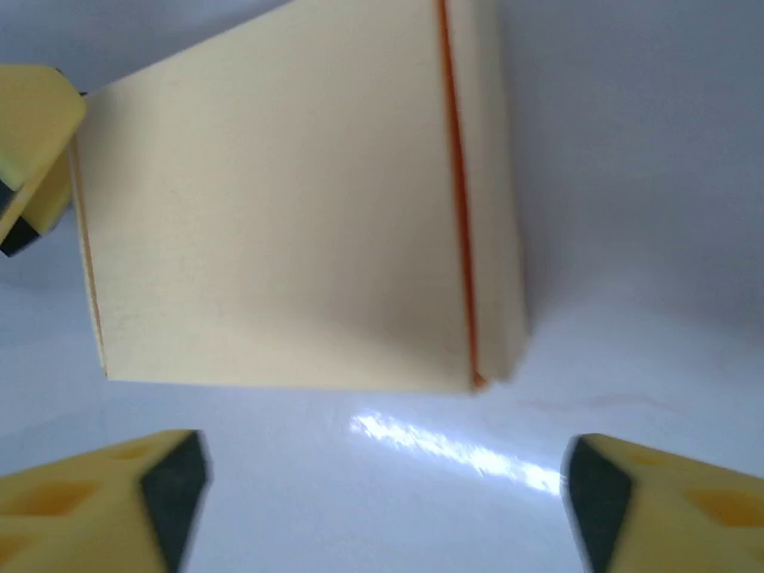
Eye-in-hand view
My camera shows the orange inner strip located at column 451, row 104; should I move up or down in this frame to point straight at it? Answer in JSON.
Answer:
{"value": "up"}
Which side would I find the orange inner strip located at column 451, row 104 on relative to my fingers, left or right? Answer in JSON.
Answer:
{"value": "right"}
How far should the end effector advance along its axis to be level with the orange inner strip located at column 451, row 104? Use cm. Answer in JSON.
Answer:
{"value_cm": 4.0}
